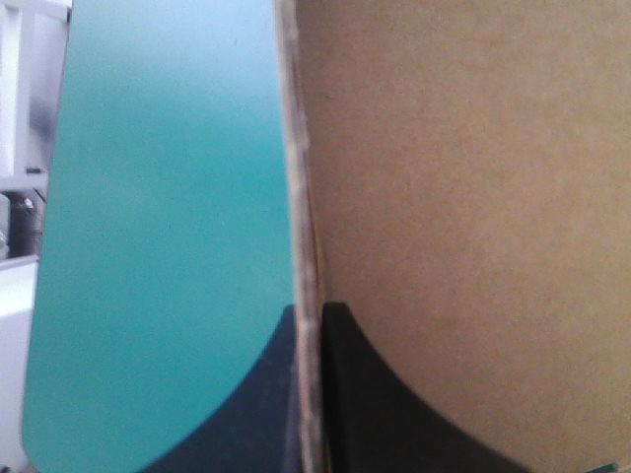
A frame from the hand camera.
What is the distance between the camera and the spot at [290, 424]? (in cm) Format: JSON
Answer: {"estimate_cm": 7.0}
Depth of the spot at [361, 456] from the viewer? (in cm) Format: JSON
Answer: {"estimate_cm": 6.1}
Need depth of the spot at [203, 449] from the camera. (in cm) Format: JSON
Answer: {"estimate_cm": 6.4}
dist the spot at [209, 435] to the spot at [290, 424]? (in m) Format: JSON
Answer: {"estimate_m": 0.011}
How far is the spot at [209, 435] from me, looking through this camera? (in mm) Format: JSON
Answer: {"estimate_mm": 68}
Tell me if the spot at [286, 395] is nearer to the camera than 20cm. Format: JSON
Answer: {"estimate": true}
